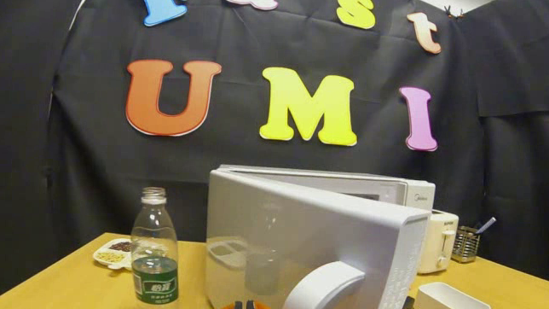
Need depth of the spot at x=430, y=200 from the camera. [centimeters] 45.0 cm
Report the depth value at the spot at x=114, y=272. [centimeters] 41.5 cm
The spot at x=107, y=55 is how far from the camera (centimeters)? 76.1 cm
Check whether the distance from the camera to the spot at x=130, y=276 exceeds 80 cm. True or false? false
